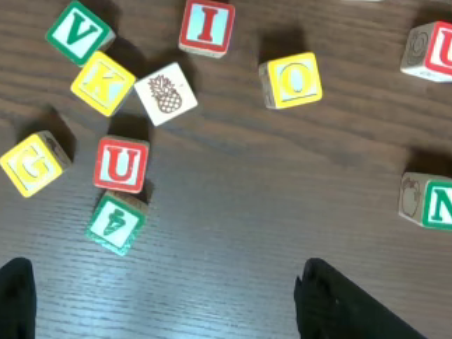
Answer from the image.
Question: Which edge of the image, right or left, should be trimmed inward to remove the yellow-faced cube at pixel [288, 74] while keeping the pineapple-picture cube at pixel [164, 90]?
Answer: right

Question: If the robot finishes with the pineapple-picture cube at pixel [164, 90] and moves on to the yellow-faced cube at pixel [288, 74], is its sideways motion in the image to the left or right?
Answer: right

